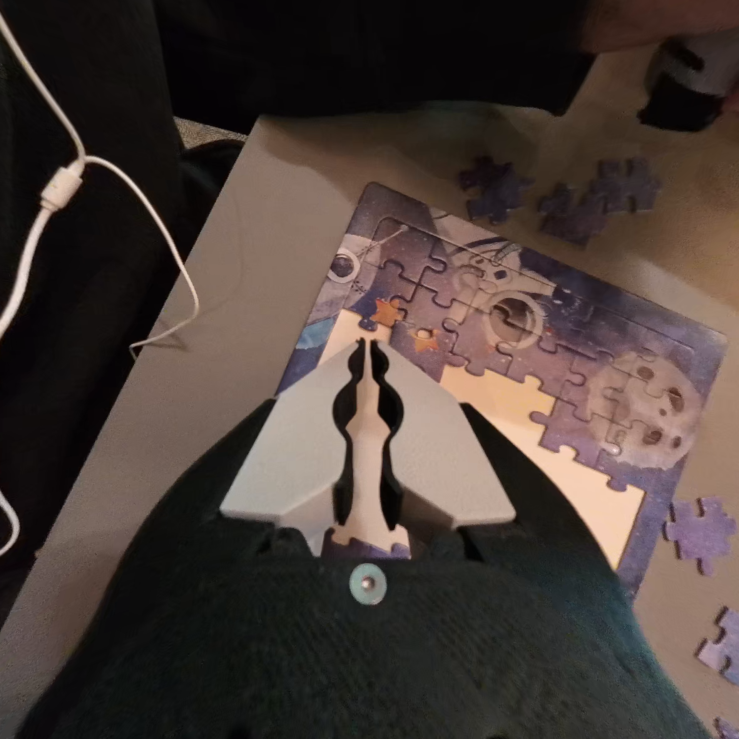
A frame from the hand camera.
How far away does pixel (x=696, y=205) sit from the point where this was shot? 17.4 cm.
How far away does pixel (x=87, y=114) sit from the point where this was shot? 12.4 cm.
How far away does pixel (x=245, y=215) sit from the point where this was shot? 16.7 cm.
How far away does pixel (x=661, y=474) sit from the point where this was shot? 16.8 cm.
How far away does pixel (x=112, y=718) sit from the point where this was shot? 3.8 cm.
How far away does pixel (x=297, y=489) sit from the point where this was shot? 6.9 cm.
